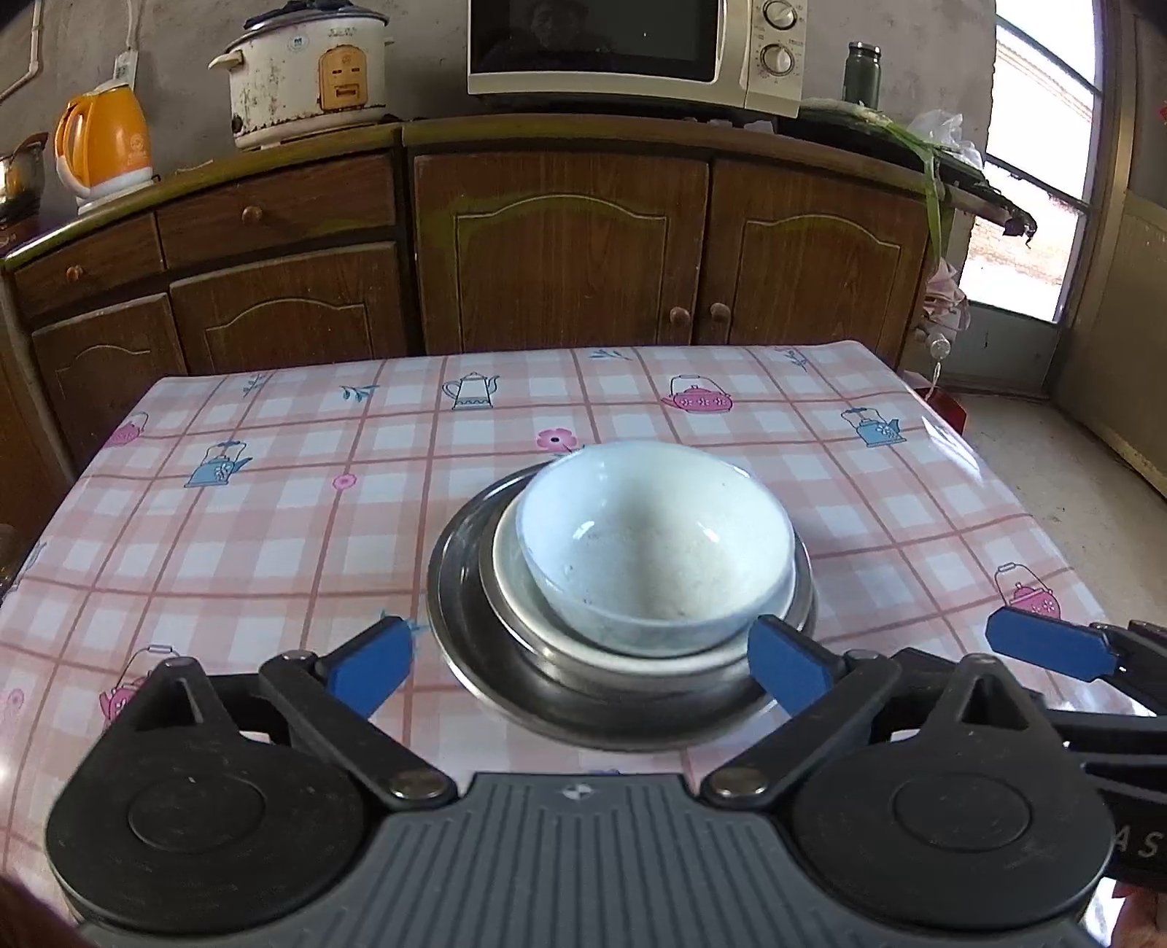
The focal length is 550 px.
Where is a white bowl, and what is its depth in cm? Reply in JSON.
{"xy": [654, 548], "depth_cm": 27.8}
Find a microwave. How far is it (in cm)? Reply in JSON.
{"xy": [735, 54], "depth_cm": 52.5}
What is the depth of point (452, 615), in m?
0.265
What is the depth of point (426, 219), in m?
0.590
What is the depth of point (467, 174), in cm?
56.1
